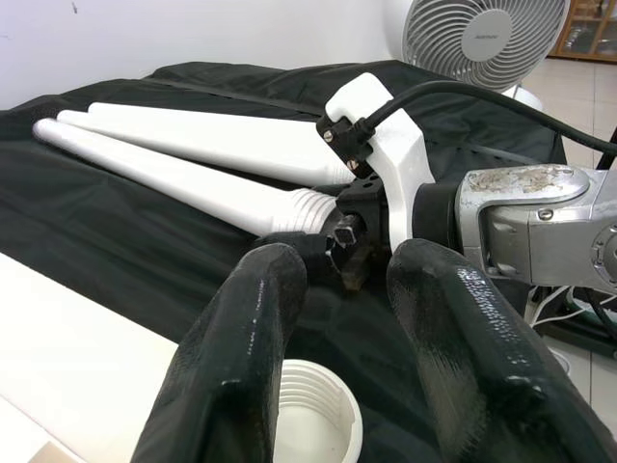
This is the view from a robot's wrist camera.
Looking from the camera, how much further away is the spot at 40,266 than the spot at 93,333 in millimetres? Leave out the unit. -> 55
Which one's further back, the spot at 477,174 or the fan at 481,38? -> fan at 481,38
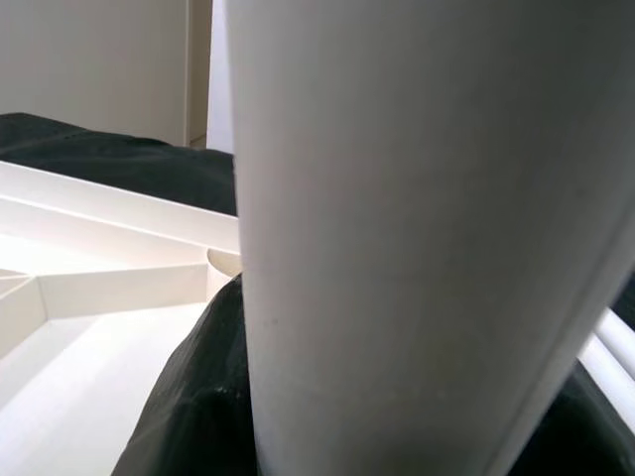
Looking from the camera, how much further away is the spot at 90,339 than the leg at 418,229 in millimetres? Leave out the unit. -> 178
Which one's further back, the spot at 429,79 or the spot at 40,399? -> spot at 40,399
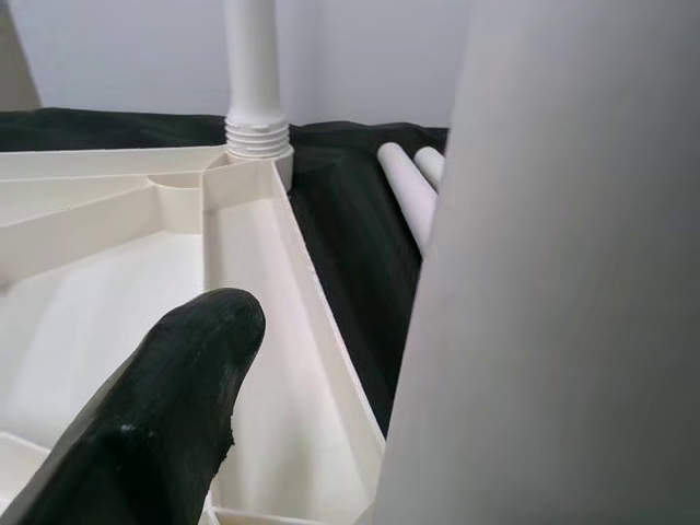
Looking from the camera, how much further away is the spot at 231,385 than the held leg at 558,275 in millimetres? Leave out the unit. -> 22
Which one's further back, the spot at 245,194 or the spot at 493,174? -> spot at 245,194
